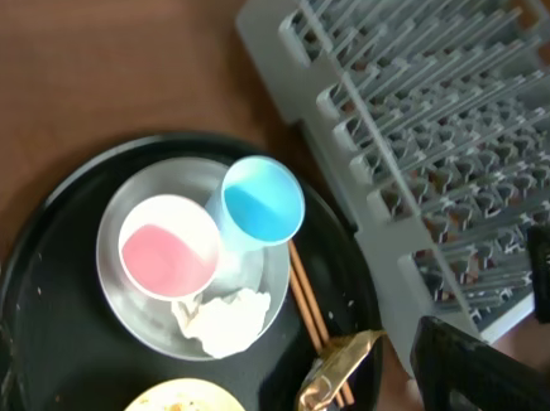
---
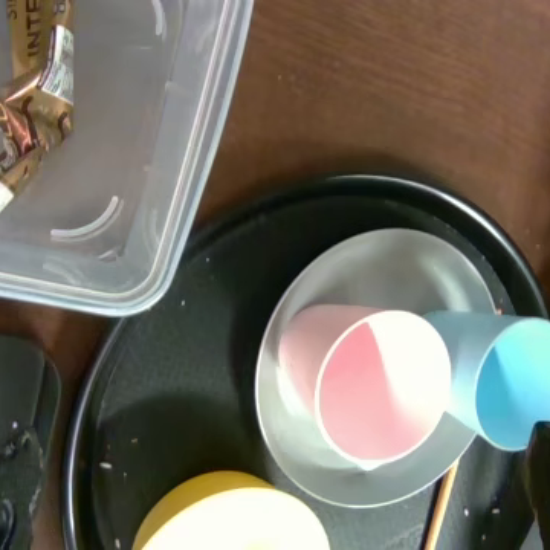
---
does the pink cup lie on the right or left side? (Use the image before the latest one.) left
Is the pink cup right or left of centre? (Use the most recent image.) right
